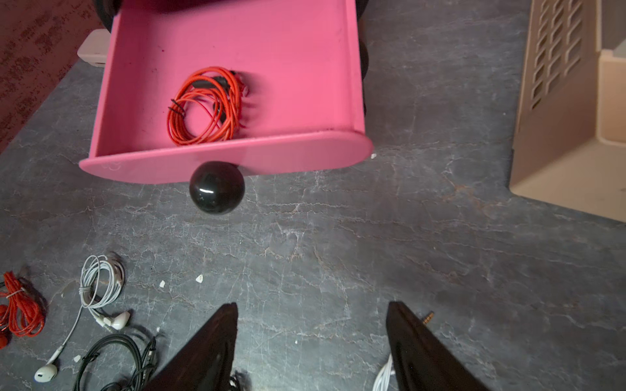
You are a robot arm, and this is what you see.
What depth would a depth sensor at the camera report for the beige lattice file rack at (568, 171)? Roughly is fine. about 0.16 meters
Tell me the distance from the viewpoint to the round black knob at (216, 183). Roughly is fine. about 0.12 meters
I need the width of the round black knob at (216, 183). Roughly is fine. about 0.03 meters
